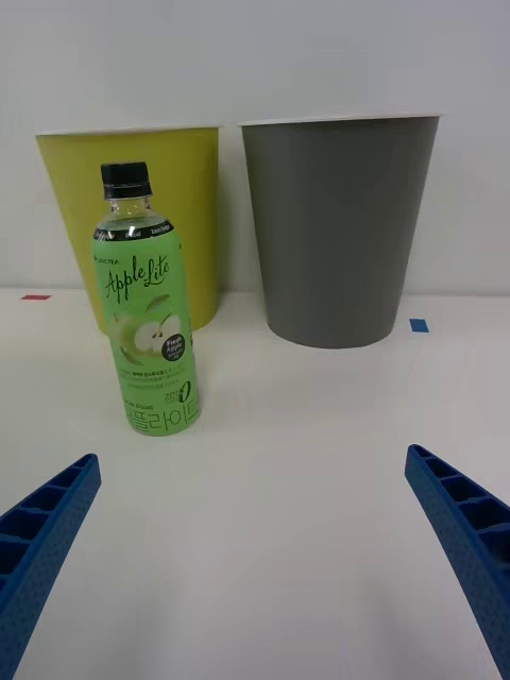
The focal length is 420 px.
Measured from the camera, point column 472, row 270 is 57.1 centimetres away.
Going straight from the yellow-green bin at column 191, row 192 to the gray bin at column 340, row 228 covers 16.1 centimetres.
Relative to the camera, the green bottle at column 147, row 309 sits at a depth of 28.7 centimetres.
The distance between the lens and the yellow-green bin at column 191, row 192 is 43.6 centimetres.
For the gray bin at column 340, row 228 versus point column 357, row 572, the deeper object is the gray bin at column 340, row 228.
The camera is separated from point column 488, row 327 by 49.3 centimetres.
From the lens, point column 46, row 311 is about 59.4 centimetres away.
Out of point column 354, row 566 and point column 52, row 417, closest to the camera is point column 354, row 566.
